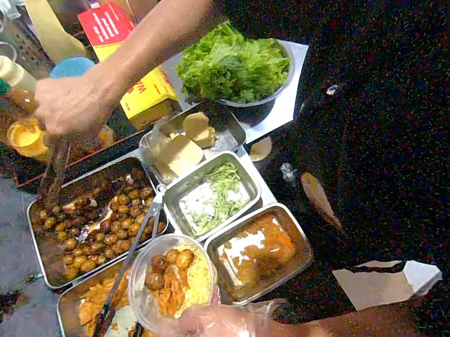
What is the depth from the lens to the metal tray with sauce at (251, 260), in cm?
44.6
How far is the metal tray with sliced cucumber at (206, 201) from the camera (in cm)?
48.3
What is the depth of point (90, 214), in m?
0.45
